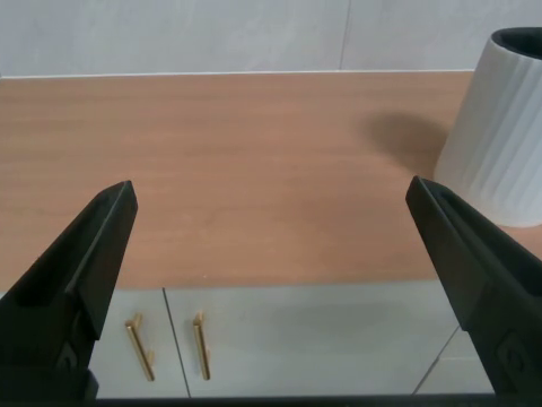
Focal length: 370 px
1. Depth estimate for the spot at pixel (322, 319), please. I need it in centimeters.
42.7
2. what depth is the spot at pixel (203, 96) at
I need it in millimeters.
692
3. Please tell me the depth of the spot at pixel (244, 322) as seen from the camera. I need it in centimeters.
41.7
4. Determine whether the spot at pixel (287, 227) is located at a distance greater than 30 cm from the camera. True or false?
True
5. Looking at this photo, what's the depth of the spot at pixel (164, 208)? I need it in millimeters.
442
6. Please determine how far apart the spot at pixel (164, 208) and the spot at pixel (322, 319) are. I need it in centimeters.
22.9
